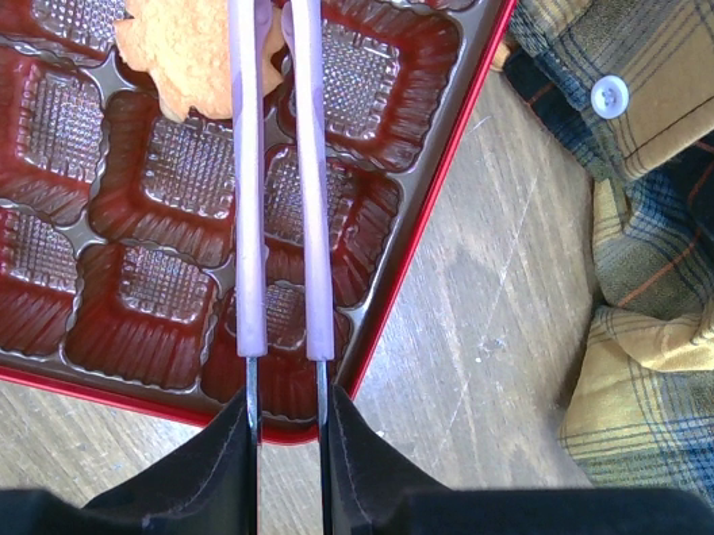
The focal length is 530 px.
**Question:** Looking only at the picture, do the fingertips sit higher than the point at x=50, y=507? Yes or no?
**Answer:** Yes.

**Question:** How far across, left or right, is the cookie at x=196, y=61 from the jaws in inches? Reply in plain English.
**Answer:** Should be 0.9 inches to the left.

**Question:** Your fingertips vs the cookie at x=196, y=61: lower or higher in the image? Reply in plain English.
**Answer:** In the image, the fingertips appear lower than the cookie at x=196, y=61.

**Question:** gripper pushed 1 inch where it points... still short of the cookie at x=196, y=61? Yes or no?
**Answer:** yes

